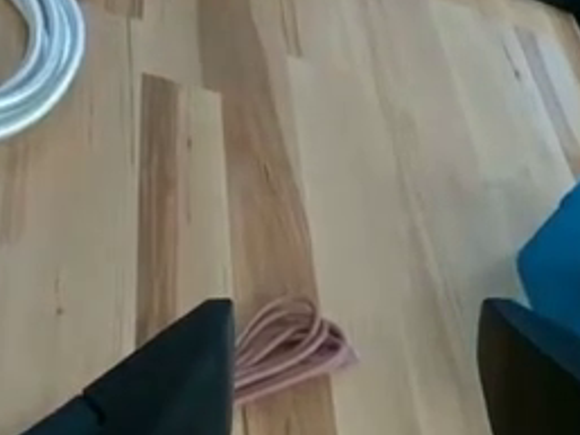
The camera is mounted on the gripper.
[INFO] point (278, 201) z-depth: 37 centimetres
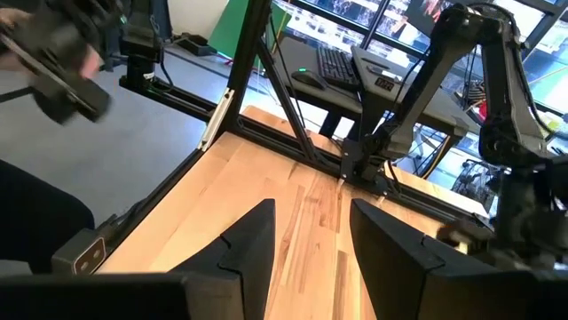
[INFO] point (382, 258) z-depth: 8 centimetres
